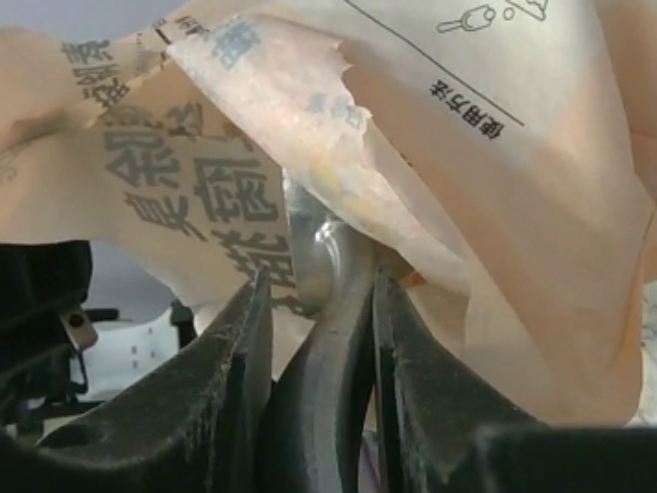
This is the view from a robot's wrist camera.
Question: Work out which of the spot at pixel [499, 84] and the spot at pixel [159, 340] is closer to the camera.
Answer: the spot at pixel [499, 84]

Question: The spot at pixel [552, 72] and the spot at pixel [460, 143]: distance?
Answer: 2.5 cm

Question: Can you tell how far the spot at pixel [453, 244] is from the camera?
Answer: 13.3 cm

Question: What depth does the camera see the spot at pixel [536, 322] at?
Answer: 14.3 cm

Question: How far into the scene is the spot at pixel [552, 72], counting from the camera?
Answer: 14.9 cm

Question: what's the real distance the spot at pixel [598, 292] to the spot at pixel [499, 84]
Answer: 4.8 cm

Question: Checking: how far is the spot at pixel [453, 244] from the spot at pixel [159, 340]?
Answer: 40.8 cm

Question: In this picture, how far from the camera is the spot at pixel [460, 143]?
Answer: 14.7 cm

